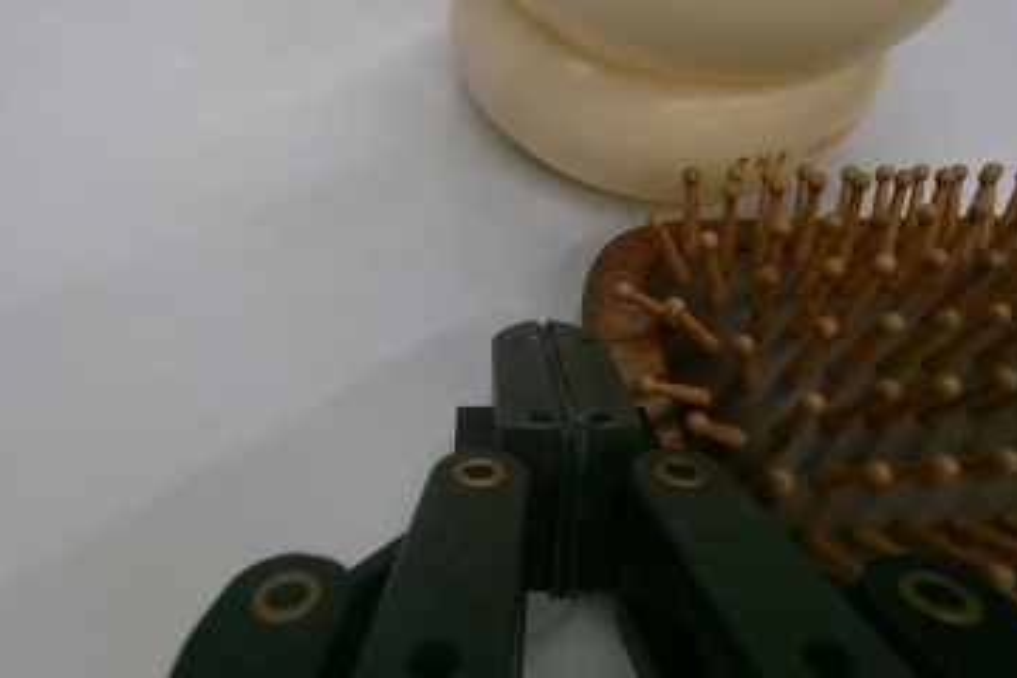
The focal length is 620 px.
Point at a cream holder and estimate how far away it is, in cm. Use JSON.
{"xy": [637, 88], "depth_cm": 11.8}
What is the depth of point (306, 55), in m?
0.163
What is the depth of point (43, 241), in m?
0.129
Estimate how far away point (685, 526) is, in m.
0.061
